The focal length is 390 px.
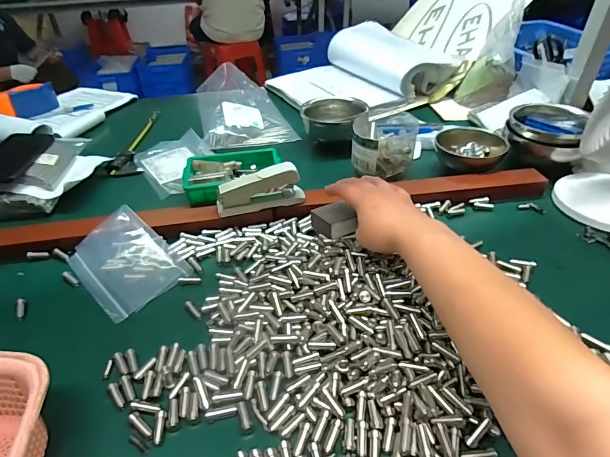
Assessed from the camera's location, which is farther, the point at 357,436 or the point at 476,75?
the point at 476,75

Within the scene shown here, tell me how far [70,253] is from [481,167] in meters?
0.638

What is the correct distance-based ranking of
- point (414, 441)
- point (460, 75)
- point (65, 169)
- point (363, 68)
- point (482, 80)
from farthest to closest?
point (363, 68), point (460, 75), point (482, 80), point (65, 169), point (414, 441)

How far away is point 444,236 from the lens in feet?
1.164

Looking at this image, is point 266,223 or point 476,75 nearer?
point 266,223

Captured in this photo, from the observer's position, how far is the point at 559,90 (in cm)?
71.8

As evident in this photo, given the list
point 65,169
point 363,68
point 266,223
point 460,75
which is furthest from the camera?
point 363,68

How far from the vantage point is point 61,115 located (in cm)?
89.7

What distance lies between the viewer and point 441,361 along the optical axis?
369 millimetres

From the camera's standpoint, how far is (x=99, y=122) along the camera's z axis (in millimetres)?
876

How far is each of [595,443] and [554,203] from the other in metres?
0.465

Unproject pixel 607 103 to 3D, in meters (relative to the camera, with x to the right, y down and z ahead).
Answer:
(0.394, -0.164, 0.531)

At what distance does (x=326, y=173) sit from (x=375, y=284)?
13.87 inches

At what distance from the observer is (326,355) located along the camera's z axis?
38.7 cm

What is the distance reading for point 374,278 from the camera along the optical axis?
44.5 cm

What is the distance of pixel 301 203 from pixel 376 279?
0.173m

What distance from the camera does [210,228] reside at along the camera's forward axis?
1.811 ft

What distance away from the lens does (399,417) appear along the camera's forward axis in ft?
1.108

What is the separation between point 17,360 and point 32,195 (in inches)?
15.00

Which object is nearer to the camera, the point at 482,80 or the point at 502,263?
the point at 502,263

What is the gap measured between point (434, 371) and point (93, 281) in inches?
15.90

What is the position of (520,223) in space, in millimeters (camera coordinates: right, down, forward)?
(301, -6, 563)

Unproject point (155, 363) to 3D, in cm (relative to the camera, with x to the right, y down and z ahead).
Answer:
(-14.9, 13.4, 38.1)
